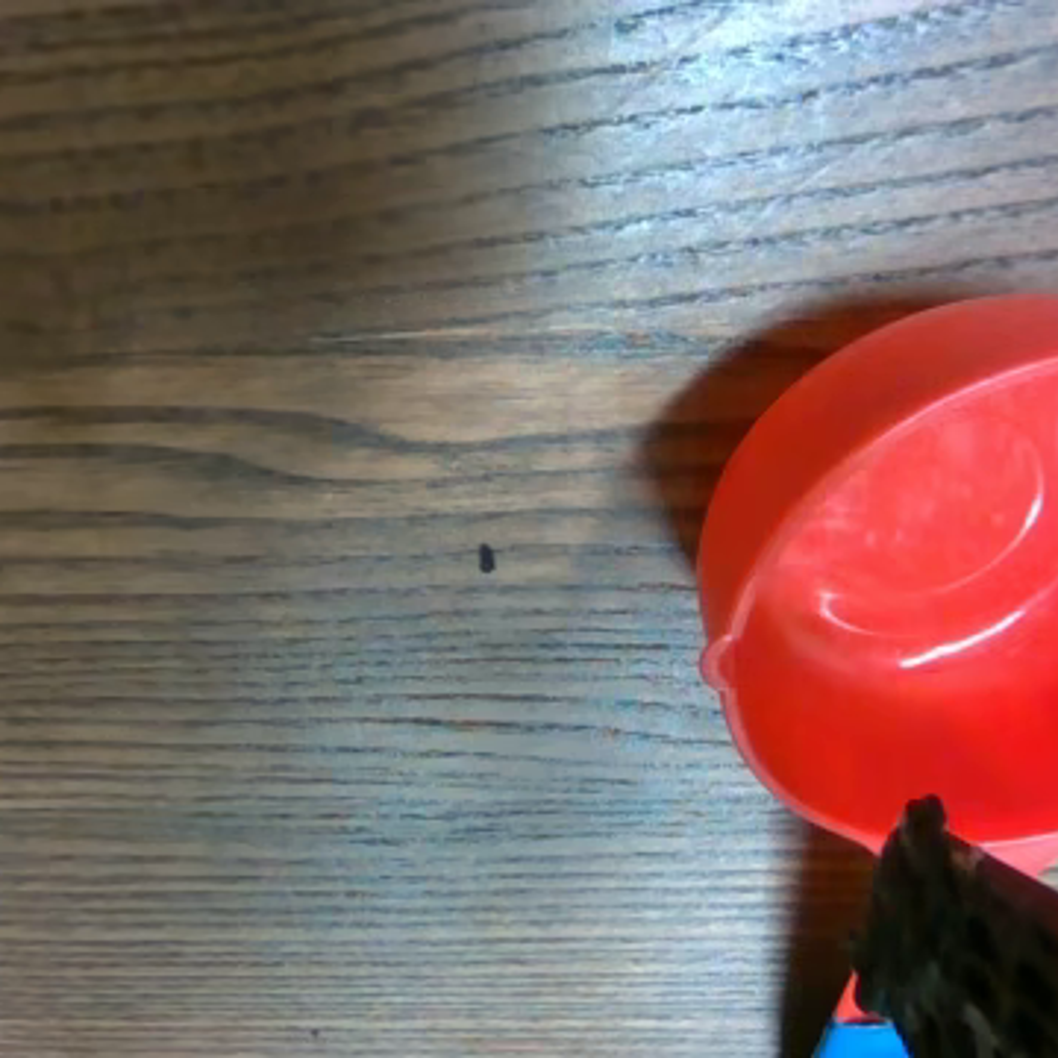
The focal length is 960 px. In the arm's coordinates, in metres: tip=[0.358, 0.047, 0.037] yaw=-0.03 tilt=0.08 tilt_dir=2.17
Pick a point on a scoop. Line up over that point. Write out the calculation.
Scoop: at (1041, 589)
Going straight down, the gripper lands at: (438, 645)
Error right in the picture ≈ 0.079 m
Error up in the picture ≈ 0.014 m
Picture right, in the arm's axes = (cos(yaw), sin(yaw)) = (cos(-0.03), sin(-0.03)) = (1.000, -0.030)
Picture up, in the arm's axes = (-sin(yaw), cos(yaw)) = (0.030, 1.000)
Move = error right × picture right + error up × picture up = 0.079 × (1.000, -0.030) + 0.014 × (0.030, 1.000) = (0.079, 0.012) m
Target = tip + move = (0.358, 0.047) + (0.079, 0.012) = (0.437, 0.059) m
Length of the move = √(0.079² + 0.012²) = 0.080 m
Lined up already (within 0.02 m)? 0.080 ≥ 0.02, so no
